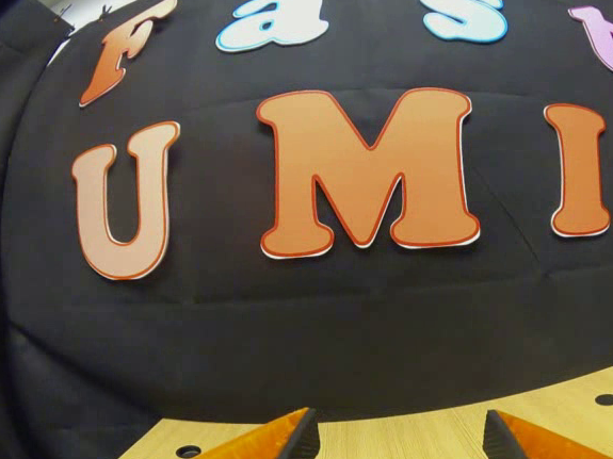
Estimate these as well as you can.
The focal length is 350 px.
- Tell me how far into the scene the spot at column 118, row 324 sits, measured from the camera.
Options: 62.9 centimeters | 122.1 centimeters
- 62.9 centimeters
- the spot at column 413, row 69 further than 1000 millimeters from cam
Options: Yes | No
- No
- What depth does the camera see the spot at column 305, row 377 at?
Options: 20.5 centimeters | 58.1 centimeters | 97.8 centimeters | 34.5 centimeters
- 58.1 centimeters
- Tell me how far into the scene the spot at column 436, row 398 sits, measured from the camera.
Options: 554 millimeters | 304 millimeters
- 554 millimeters
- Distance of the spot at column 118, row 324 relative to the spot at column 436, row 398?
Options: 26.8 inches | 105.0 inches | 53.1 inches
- 26.8 inches
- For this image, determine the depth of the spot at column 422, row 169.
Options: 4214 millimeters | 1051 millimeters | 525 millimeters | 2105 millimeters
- 525 millimeters
